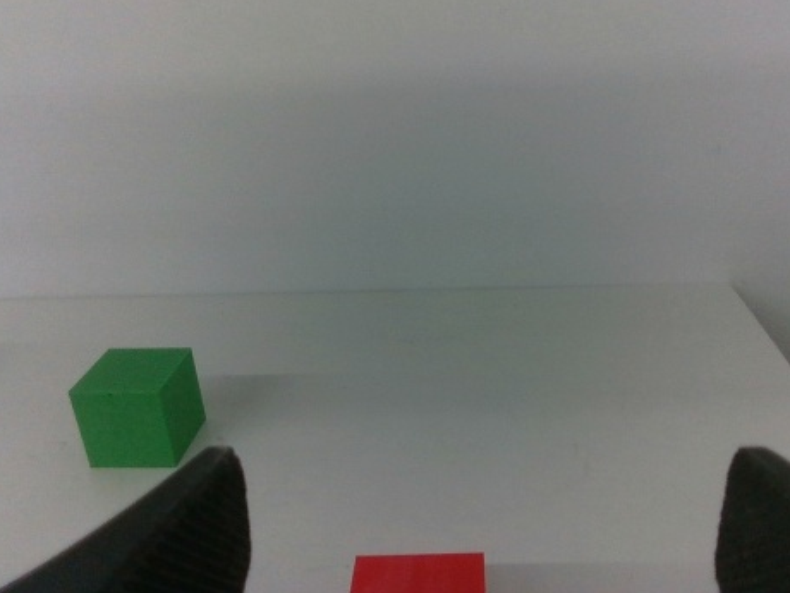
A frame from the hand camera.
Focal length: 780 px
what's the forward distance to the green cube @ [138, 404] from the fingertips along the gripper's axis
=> Roughly 28.3 cm.
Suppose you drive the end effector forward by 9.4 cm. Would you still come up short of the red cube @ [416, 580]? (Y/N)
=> Y.
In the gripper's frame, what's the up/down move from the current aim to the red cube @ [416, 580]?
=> 12.9 cm down.
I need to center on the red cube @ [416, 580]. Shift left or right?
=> Left.
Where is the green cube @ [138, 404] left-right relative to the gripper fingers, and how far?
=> 17.6 cm left.
